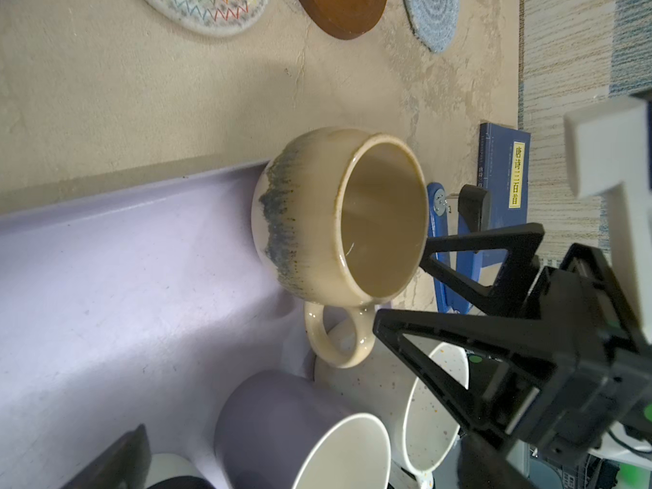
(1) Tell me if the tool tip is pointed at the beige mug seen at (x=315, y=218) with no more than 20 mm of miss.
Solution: no
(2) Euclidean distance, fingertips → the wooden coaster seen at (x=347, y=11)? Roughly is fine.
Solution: 275 mm
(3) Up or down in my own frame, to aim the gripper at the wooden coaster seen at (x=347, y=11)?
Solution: up
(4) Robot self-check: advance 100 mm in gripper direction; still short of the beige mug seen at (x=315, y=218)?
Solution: no
